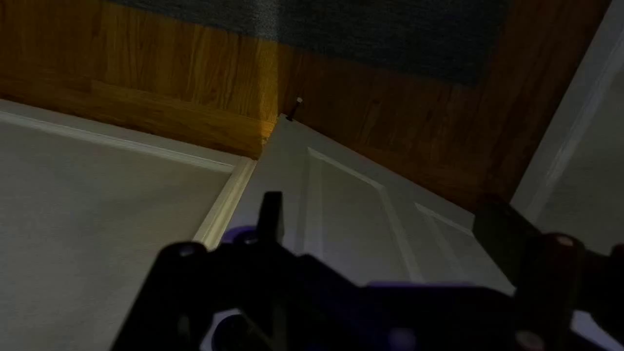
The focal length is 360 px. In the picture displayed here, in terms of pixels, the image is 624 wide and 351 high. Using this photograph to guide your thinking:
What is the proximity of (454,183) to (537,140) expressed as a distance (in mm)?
250

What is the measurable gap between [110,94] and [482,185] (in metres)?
1.080

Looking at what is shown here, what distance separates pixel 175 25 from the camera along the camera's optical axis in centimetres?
89.5

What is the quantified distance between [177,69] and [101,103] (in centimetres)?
24.0

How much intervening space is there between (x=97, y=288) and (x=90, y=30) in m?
0.696

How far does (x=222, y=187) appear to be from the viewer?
35.88 inches

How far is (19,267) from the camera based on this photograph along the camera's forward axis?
21.78 inches

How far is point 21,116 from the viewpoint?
894 mm

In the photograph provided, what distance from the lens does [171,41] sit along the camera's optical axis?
922 mm

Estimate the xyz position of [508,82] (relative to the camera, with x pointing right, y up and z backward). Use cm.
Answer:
(51.5, 25.2, -94.8)

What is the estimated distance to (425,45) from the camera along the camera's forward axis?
0.835 m

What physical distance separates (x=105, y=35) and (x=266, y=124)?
0.468m

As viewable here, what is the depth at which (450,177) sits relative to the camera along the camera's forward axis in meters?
1.040

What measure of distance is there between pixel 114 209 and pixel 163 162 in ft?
0.756

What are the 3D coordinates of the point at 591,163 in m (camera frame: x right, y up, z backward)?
(0.674, 0.034, -0.872)

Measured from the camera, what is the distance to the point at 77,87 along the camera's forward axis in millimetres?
971

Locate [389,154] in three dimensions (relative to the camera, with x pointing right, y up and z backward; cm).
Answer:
(21.5, 6.5, -101.6)

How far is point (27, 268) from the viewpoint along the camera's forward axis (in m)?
0.558
